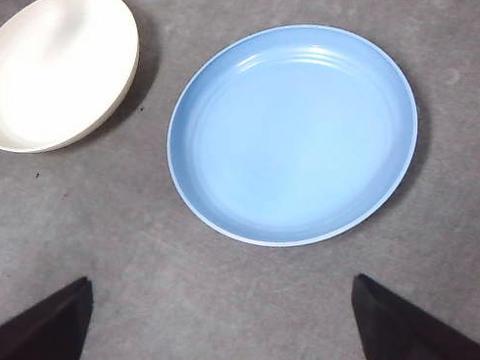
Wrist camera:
- Distance of the white plate @ 54,72 from the lens? A rough figure will do.
- 48 cm
- Would the gripper still be short of the blue plate @ 291,140 after advancing 50 cm in the direction it points?
- no
- Horizontal alignment with the white plate @ 54,72 requires moving which way, left or right?
- left
- Looking at the image, does the blue plate @ 291,140 sit to the right of the end effector?
- yes
